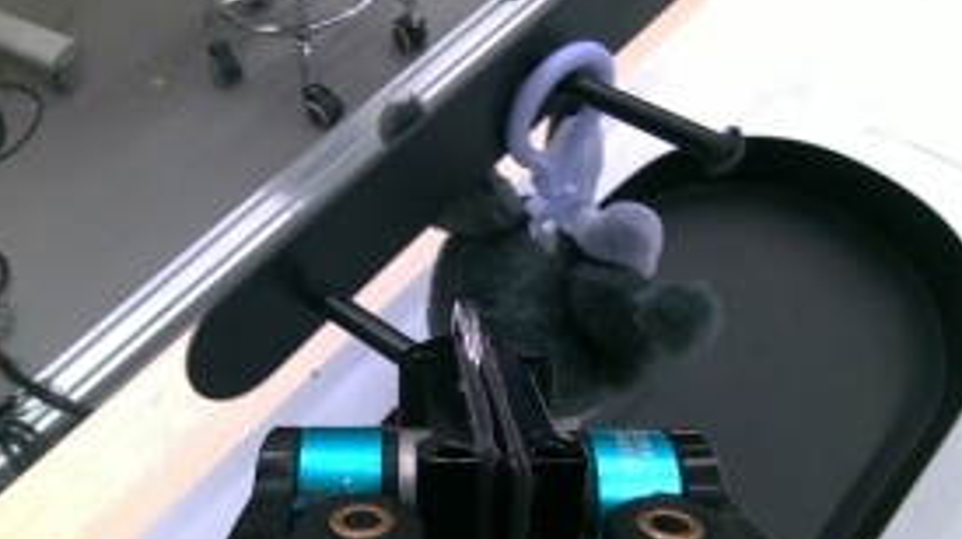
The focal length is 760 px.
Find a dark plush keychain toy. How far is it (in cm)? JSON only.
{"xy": [547, 257], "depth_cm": 18.9}
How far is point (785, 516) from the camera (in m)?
0.285
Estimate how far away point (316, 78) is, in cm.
131.6
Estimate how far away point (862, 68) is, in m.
0.380
